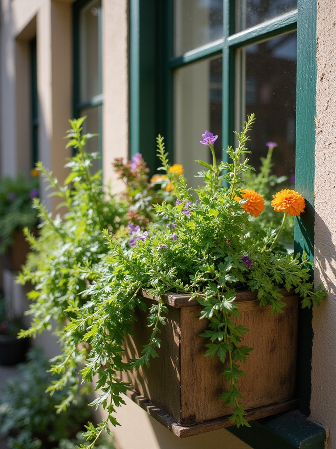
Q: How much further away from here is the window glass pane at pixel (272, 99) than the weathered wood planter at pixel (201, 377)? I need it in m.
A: 0.33 m
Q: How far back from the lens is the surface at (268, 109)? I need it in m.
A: 1.50 m
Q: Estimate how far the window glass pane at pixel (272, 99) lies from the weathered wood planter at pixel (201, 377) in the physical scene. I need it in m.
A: 0.65 m
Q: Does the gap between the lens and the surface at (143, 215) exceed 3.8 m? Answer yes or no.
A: No
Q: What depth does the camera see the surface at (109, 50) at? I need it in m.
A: 1.91 m
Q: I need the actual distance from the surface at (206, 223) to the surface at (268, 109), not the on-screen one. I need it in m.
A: 0.43 m
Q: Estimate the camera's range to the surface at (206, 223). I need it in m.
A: 1.19 m
